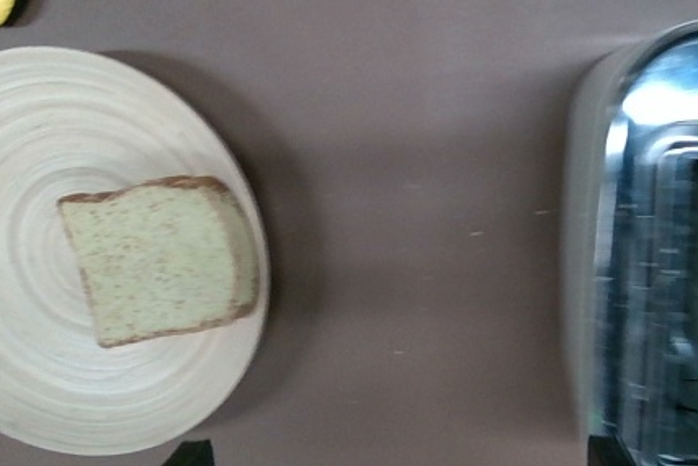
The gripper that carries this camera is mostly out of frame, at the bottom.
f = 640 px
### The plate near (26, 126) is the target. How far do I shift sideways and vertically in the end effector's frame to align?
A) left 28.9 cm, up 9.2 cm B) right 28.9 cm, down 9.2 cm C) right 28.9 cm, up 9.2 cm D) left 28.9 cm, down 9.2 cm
A

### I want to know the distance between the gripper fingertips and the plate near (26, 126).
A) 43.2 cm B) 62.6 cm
A

